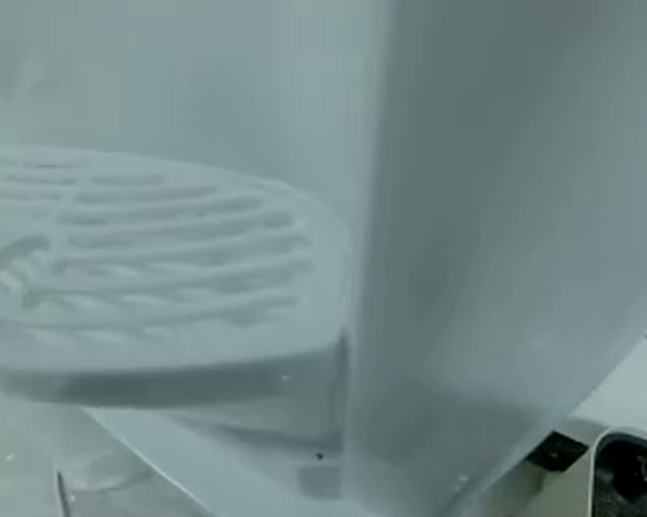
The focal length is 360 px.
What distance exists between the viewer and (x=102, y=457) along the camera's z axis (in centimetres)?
44.4

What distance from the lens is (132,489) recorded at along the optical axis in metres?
0.410

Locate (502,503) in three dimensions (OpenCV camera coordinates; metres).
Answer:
(0.227, 0.294, 0.348)

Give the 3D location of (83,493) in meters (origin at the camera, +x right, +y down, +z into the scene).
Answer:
(-0.360, 0.300, 0.404)

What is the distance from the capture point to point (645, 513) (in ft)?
0.742

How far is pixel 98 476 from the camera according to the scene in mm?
419

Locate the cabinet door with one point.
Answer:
(376,501)

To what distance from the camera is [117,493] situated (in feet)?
1.328

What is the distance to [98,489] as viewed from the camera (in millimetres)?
408

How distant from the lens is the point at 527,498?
34.8cm

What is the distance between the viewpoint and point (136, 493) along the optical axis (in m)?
0.405
